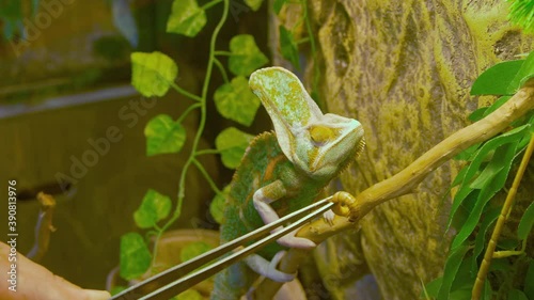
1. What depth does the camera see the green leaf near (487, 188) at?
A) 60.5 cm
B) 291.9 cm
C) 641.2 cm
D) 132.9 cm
A)
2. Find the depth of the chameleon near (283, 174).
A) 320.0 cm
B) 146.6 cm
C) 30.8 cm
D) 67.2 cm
D)
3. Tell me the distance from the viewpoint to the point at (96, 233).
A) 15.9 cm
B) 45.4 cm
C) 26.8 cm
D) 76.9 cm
D)
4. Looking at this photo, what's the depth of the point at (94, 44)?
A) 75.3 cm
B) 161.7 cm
A)
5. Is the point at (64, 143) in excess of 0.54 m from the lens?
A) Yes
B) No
A)
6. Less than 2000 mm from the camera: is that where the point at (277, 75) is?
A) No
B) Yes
B)
